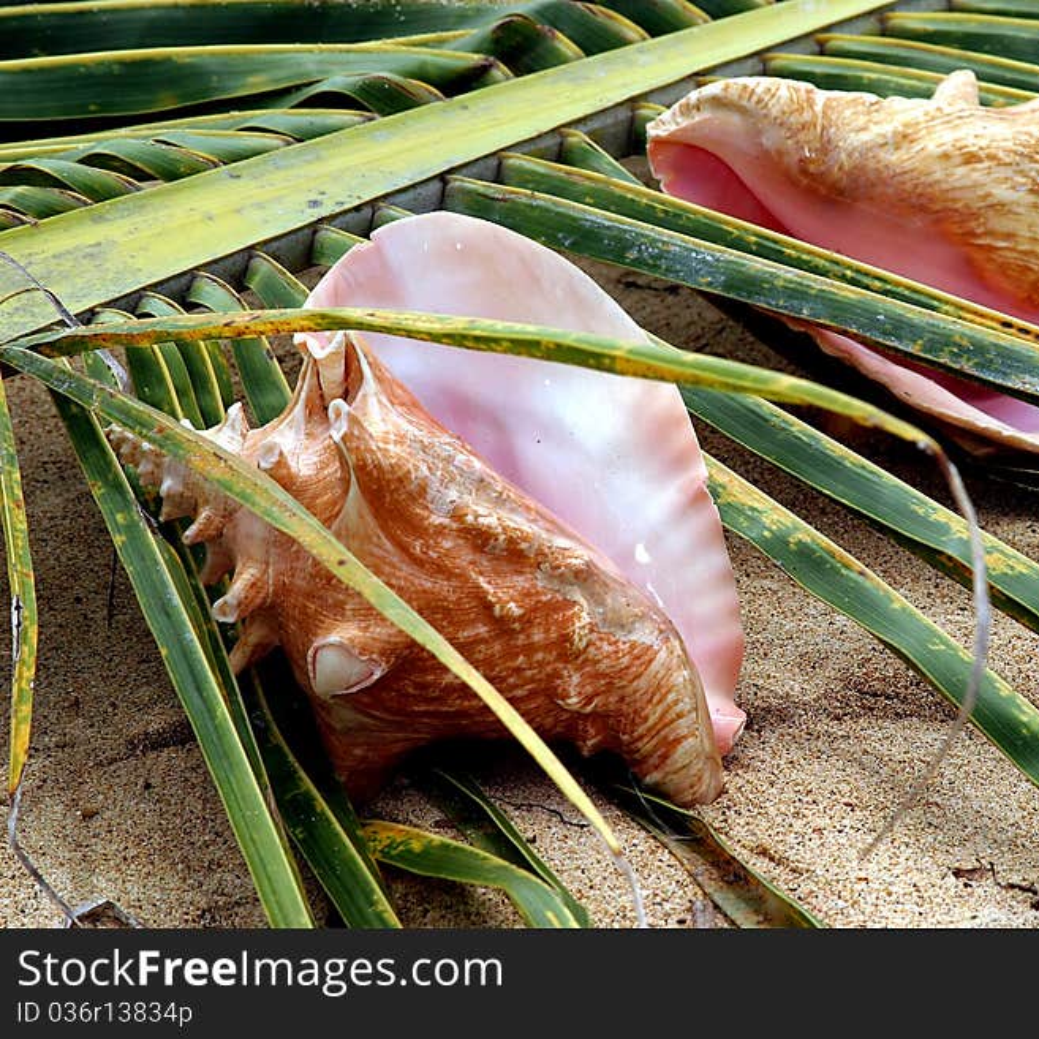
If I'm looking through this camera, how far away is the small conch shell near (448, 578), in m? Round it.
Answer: about 0.67 meters
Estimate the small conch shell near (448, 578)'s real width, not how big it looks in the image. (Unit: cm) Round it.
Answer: about 16 centimeters
